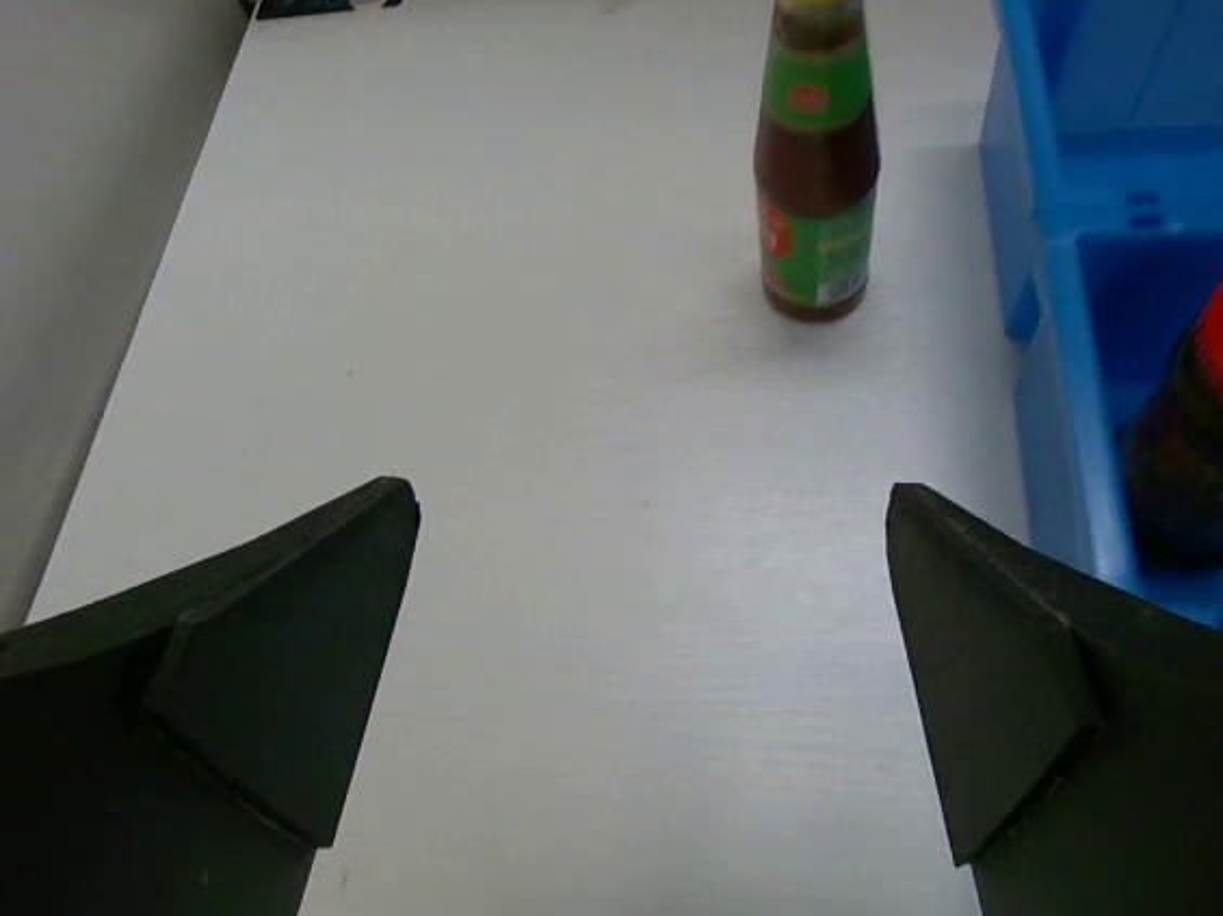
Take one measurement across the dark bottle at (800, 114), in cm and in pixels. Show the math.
True size ≈ 4.2 cm
Endpoints: (760, 114), (873, 114)
Apparent size = 873 − 760 = 113 px
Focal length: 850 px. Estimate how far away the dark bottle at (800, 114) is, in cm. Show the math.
Distance = focal length × true size / apparent size = 850 × 4.2 / 113 = 31.6 cm
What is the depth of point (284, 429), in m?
0.438
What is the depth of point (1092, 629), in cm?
8.2
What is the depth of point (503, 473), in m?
0.409
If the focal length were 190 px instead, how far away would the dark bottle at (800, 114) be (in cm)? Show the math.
Distance = focal length × true size / apparent size = 190 × 4.2 / 113 = 7.1 cm
